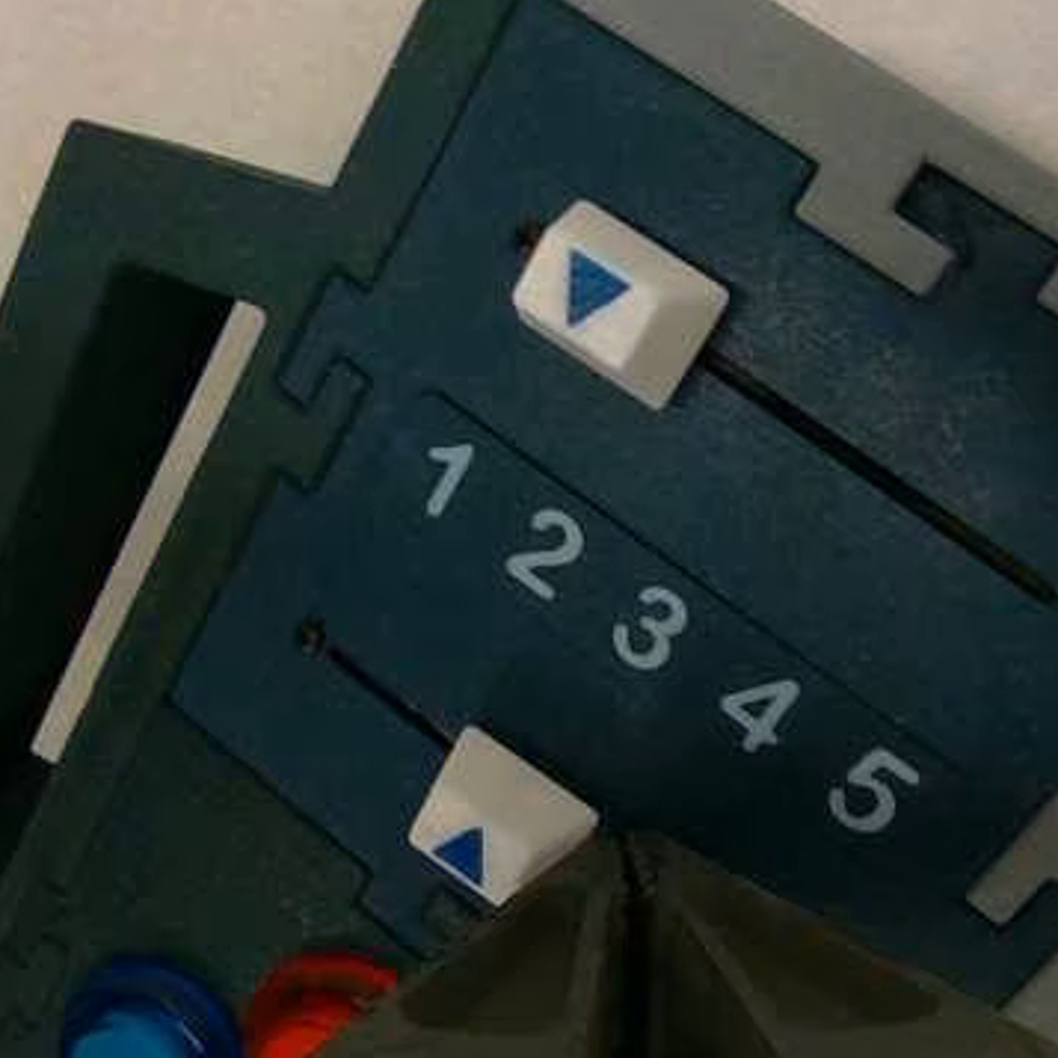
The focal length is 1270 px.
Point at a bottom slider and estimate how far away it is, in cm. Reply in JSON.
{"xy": [502, 816], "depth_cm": 14.6}
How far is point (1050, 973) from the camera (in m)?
0.136
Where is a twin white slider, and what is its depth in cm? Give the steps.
Position in the image: (620, 303)
Edge pixels: (534, 245), (696, 354)
Size in pixels = √((696 - 534)² + (354 - 245)²) = 195 px
Real size ≈ 2.0 cm
Depth = focal length × real size / size in pixels = 1270 × 2.0 / 195 = 13.0 cm
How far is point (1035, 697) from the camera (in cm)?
13.1
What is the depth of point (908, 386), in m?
0.129
